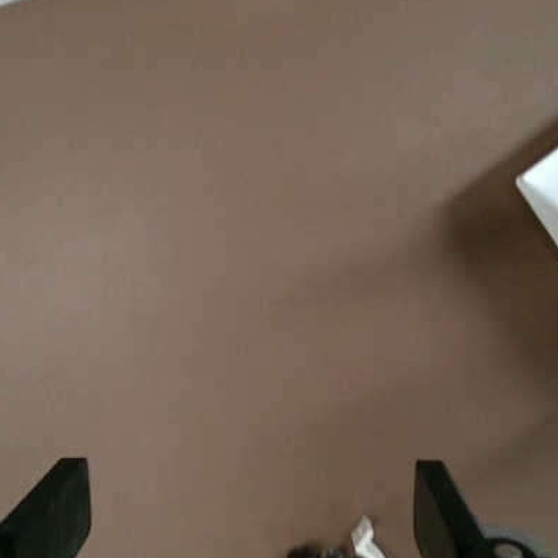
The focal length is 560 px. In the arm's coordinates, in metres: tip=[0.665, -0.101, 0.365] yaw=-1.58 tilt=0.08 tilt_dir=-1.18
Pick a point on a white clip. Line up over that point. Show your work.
White clip: at (366, 550)
Where the gripper would land: (248, 325)
Gap right in the image ≈ 0.111 m
Gap up in the image ≈ -0.226 m
Image right, in the arm's axes = (cos(yaw), sin(yaw)) = (cos(-1.58), sin(-1.58)) = (-0.009, -1.000)
Image up, in the arm's axes = (-sin(yaw), cos(yaw)) = (1.000, -0.009)
Move = gap right * image right + gap up * image up = 0.111 * (-0.009, -1.000) + (-0.226) * (1.000, -0.009) = (-0.227, -0.109) m
Goal = tip + move = (0.665, -0.101) + (-0.227, -0.109) = (0.438, -0.210) m
Distance to move = sqrt((-0.227)^2 + (-0.109)^2) = 0.252 m
Already lined up (within 0.02 m)? 0.252 >= 0.02, so no
